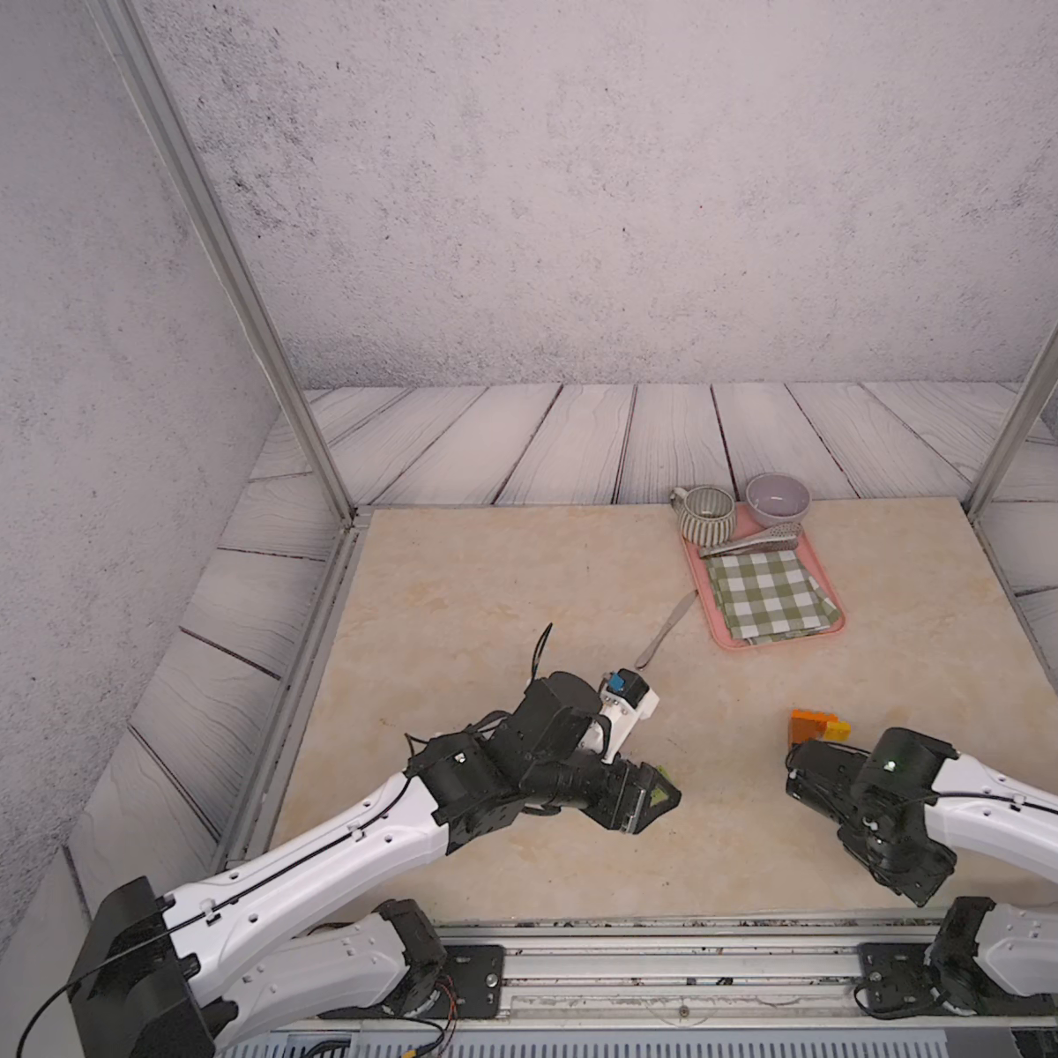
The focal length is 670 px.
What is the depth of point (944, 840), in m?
0.540
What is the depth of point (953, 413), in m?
1.125
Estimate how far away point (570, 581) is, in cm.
113.5
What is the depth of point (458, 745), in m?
0.573
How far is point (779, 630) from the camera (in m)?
1.045
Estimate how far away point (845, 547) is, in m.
1.176
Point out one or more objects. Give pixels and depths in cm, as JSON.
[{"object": "ribbed grey cup", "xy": [707, 515], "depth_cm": 112.9}, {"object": "purple bowl", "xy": [774, 500], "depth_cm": 120.5}, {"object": "metal tongs", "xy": [769, 540], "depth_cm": 112.6}]
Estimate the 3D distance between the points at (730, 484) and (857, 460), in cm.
23.1
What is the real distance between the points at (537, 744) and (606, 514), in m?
0.707
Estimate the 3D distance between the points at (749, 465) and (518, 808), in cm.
80.9
